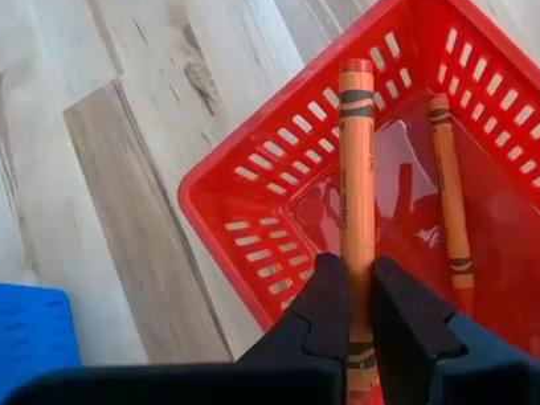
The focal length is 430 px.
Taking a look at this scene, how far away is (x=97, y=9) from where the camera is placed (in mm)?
247

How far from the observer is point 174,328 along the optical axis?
0.705ft

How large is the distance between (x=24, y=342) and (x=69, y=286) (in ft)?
0.131

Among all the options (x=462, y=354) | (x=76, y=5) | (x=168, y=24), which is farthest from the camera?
(x=76, y=5)

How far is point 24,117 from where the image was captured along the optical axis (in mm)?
260

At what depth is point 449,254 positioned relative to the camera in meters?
0.166

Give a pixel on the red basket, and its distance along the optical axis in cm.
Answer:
(241, 215), 16.7 cm

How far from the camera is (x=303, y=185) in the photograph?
0.191 m

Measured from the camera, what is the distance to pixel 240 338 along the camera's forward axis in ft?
0.662

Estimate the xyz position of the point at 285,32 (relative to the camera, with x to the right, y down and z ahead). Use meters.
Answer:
(0.008, -0.081, 0.204)

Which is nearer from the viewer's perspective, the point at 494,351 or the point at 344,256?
the point at 494,351

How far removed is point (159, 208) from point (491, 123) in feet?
0.520

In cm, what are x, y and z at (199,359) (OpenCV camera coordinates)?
(-3.3, 7.5, 20.9)

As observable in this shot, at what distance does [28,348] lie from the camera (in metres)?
0.204

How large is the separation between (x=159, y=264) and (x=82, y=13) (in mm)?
146

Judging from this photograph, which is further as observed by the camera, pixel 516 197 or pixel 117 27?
pixel 117 27

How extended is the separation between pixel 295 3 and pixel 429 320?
0.583 ft

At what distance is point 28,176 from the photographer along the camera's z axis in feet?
0.839

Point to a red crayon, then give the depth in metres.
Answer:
(354,162), 0.099 metres
